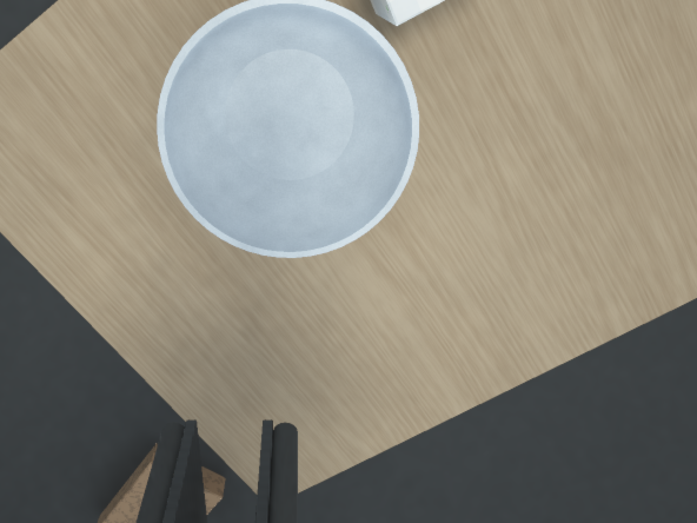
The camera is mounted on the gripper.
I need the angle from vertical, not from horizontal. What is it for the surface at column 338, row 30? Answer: 31°
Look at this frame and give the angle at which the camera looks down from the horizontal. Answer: 64°
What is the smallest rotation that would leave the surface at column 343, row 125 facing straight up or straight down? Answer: 0°
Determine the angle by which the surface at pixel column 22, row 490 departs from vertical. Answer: 90°
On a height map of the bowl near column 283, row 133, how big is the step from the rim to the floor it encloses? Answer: 0.043 m
